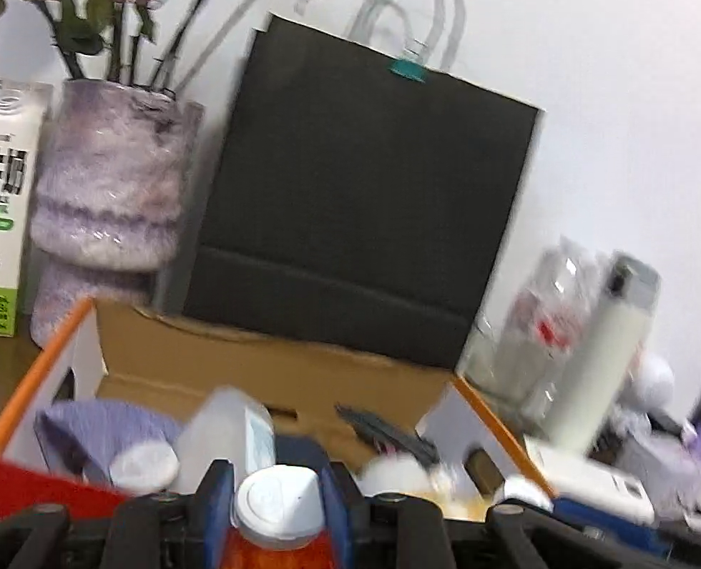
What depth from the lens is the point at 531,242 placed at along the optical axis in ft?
1.995

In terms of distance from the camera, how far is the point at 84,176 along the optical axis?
0.371 meters

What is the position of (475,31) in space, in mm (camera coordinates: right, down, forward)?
(141, -276, 527)

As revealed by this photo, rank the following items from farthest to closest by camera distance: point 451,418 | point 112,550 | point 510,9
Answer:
point 510,9, point 451,418, point 112,550

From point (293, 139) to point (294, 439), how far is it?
234mm

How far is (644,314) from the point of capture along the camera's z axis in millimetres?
480

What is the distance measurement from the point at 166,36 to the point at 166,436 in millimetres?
380

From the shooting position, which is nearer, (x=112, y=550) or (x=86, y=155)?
(x=112, y=550)

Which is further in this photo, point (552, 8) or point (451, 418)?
point (552, 8)

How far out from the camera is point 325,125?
1.400ft

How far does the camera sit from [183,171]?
0.424 meters

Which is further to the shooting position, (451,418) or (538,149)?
(538,149)

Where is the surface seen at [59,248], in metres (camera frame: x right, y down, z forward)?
(-0.228, -0.033, 0.379)

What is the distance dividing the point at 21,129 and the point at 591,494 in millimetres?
602

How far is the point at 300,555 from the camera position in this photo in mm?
226

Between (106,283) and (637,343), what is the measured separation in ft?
1.662

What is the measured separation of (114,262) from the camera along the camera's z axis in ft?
1.293

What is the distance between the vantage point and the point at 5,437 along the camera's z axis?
200 mm

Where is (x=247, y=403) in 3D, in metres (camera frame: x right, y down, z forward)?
(-0.061, 0.070, 0.306)

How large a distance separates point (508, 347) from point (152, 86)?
0.463 meters

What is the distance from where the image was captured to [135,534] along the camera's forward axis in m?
0.079

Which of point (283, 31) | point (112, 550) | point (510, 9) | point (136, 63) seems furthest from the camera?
point (510, 9)

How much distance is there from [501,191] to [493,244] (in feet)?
0.154
